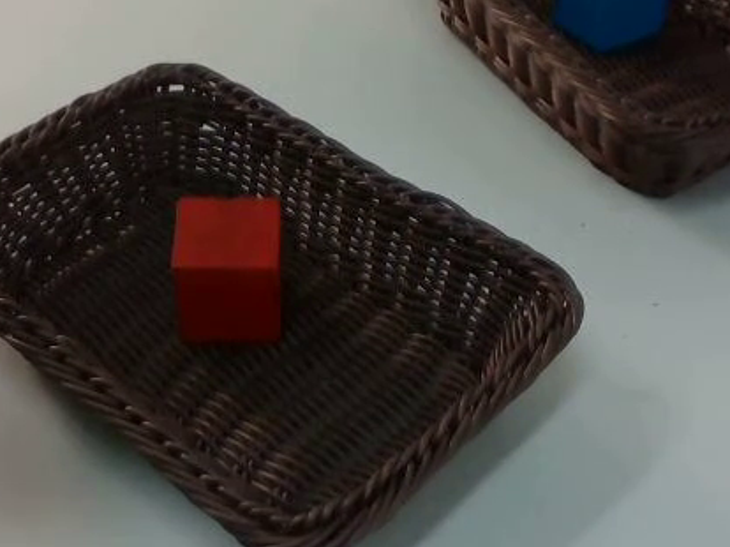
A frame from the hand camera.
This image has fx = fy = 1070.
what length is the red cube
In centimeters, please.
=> Around 6.6 cm.
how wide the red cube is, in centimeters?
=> Around 4.7 cm.
